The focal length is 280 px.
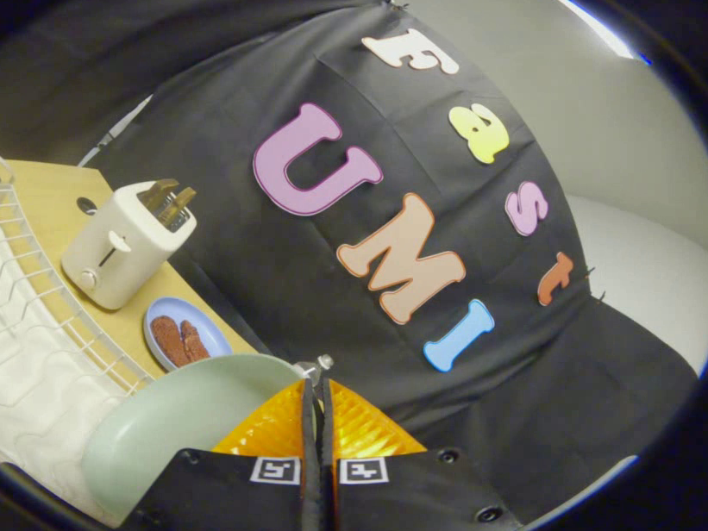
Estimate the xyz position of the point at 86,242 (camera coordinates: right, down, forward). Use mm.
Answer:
(-364, -39, 256)

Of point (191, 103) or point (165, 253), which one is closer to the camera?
point (165, 253)

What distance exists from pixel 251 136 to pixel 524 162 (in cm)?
94.3

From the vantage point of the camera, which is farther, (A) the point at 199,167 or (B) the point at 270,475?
(A) the point at 199,167

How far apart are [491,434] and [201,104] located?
163.6 centimetres

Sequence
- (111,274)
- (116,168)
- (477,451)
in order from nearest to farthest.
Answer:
(111,274) → (116,168) → (477,451)

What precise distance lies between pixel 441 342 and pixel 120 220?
3.027ft

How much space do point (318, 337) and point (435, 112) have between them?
2.877 feet

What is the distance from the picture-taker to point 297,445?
7.4cm

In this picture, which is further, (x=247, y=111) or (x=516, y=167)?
(x=516, y=167)

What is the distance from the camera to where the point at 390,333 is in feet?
2.72

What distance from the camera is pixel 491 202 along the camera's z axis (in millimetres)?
839

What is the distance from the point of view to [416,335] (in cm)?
85.2

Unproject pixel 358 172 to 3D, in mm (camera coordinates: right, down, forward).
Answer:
(16, -288, 730)

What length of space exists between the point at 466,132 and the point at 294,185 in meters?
0.61

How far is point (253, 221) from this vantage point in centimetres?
69.1

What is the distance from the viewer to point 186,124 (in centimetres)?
59.5

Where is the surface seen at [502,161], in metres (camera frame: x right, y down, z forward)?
(0.530, -0.413, 0.831)

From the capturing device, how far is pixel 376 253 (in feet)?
2.55

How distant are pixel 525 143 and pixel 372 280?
0.86 m

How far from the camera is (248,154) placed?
0.66m

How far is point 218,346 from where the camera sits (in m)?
0.50

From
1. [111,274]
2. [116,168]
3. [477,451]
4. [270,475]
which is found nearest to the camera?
[270,475]
